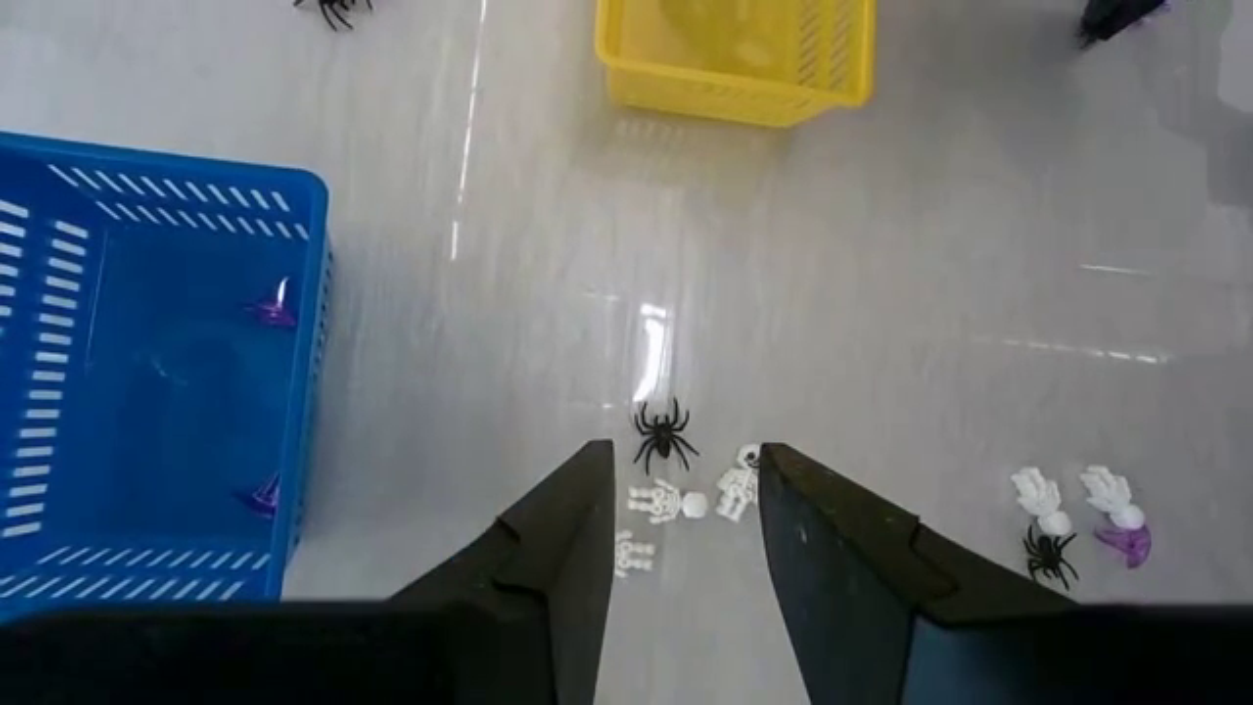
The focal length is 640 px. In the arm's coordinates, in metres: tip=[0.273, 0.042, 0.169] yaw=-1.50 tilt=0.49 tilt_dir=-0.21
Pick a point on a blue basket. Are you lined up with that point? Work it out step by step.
Blue basket: pixel (149, 373)
Spot straight below the gripper: (599, 450)
Offset right in the image ≈ -0.182 m
Offset up in the image ≈ 0.032 m
Image right, in the arm's axes = (cos(yaw), sin(yaw)) = (cos(-1.50), sin(-1.50)) = (0.071, -0.997)
Image up, in the arm's axes = (-sin(yaw), cos(yaw)) = (0.997, 0.071)
Move = offset right × image right + offset up × image up = -0.182 × (0.071, -0.997) + 0.032 × (0.997, 0.071) = (0.019, 0.184) m
Goal = tip + move = (0.273, 0.042) + (0.019, 0.184) = (0.292, 0.226) m
Distance to move = √(0.019² + 0.184²) = 0.185 m
Lined up (within 0.02 m)? 0.185 ≥ 0.02, so no
